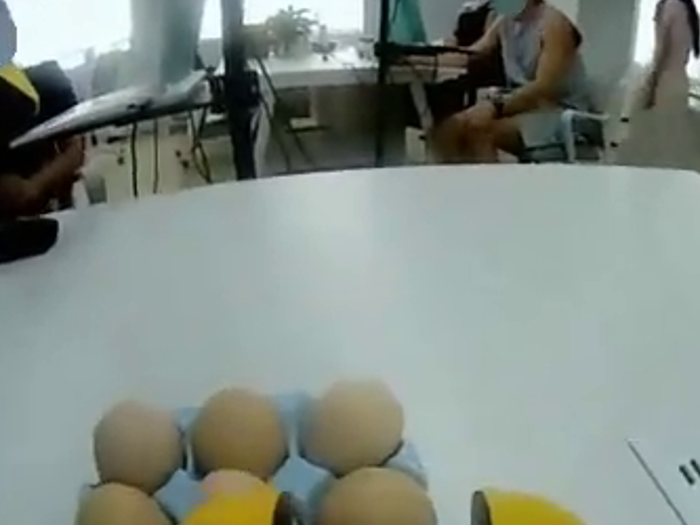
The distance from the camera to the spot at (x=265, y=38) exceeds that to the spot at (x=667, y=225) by 2155 millimeters.
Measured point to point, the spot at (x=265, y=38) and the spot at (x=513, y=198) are 2635 millimeters apart.
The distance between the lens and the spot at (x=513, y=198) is 498 millimeters.
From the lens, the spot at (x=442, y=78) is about 1852 millimeters away.
